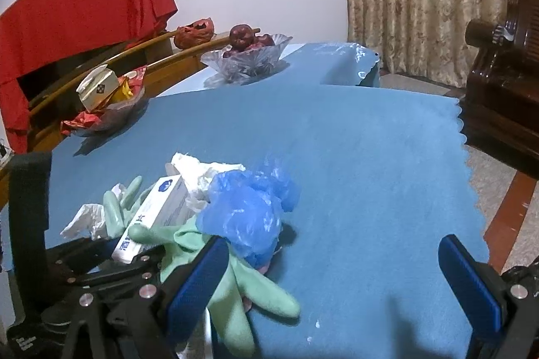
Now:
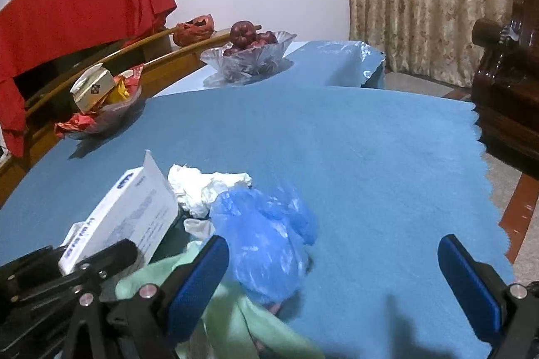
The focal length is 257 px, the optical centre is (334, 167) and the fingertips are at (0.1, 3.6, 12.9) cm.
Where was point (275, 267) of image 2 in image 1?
[258, 226]
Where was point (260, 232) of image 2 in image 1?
[248, 200]
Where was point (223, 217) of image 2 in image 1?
[218, 193]
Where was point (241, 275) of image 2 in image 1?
[229, 231]
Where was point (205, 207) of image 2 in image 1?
[201, 193]
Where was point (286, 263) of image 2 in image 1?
[268, 223]
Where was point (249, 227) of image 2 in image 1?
[239, 196]
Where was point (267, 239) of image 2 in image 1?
[254, 205]
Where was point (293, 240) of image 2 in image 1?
[274, 205]
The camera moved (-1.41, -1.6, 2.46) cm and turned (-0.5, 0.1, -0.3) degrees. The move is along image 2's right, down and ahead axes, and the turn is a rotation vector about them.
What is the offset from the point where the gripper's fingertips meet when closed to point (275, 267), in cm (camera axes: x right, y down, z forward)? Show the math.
Match in image 1: (258, 226)
Lens distortion: too large to triangulate
Estimated depth ≈ 13.5 cm
Right of the camera ≈ -3.4 cm
Down from the camera ≈ 5.7 cm
From the fingertips = (right, down, depth) - fingertips = (-3.4, 5.7, 13.5) - (0.1, 3.6, 12.9) = (-3.5, 2.1, 0.6) cm
Between the fingers? no
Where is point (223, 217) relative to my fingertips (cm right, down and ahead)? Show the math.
Match in image 1: (218, 193)
Lens distortion: small
Without the rotation = (218, 193) rotated by (0.5, -0.1, 0.3) degrees = (217, 190)
Disparity in y = 190 - 217 = -27 px
Pixels from centre = 190 - 167 = 23 px
Depth = (focal length × move down - pixels from centre × move ahead) / disparity = (257 × (-1.6) - 23 × 2.46) / (-27) = (-411.2 - 56.58) / (-27) = -467.78 / (-27) = 17.3 cm
Right of the camera ≈ -8.1 cm
Down from the camera ≈ 3.6 cm
From the fingertips = (right, down, depth) - fingertips = (-8.1, 3.6, 17.3) - (0.1, 3.6, 12.9) = (-8.2, 0.0, 4.4) cm
Between the fingers? no
